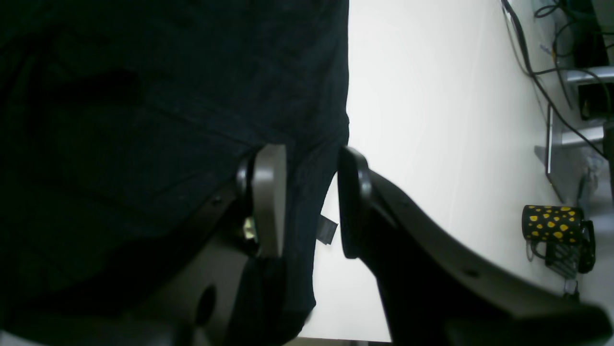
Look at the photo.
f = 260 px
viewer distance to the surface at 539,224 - 597 mm
